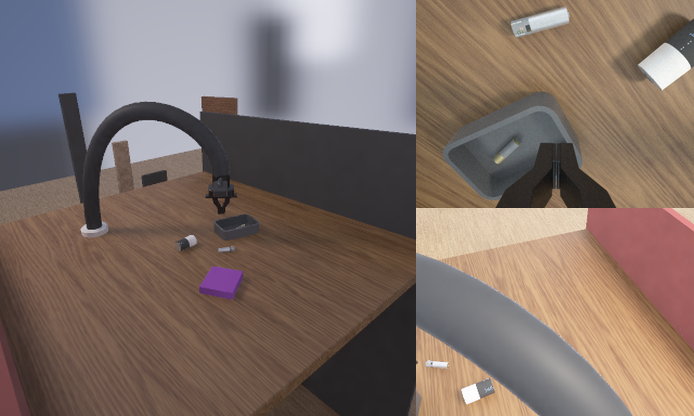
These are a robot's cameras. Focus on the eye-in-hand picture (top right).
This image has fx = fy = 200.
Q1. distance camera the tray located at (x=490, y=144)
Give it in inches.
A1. About 9.5 inches.

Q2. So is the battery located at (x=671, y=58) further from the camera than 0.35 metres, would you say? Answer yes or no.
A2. No.

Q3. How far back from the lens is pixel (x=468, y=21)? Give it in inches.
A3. About 7.1 inches.

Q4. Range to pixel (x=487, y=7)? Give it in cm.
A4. About 17.5 centimetres.

